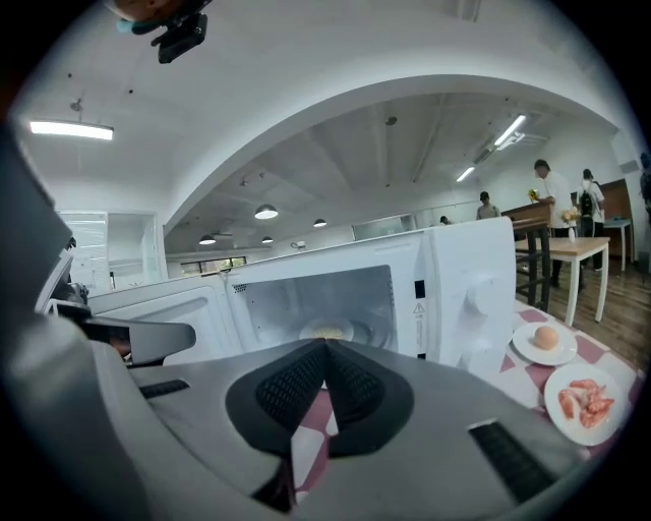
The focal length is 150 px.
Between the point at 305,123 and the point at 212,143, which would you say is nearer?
the point at 305,123

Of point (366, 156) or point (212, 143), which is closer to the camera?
point (212, 143)

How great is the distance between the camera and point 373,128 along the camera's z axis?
2.336 m

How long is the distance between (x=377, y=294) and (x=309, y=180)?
13.475 ft

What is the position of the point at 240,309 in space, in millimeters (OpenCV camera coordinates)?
(-167, 98, 277)

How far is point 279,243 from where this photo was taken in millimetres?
5899

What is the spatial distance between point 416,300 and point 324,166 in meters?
3.901

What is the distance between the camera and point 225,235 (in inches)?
189.60

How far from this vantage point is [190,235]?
3.990m

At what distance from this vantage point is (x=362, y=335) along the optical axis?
32.7 cm

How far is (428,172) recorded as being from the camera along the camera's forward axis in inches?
151.66

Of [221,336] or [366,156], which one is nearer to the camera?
[221,336]

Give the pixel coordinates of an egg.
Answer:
[547,341]

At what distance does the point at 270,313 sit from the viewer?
14.90 inches

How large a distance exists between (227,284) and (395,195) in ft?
18.095

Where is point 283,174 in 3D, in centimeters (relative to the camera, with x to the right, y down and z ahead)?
(-97.3, -208.0, 332.5)

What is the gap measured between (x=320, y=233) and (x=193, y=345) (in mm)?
5350

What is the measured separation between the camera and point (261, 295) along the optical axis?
1.157 feet
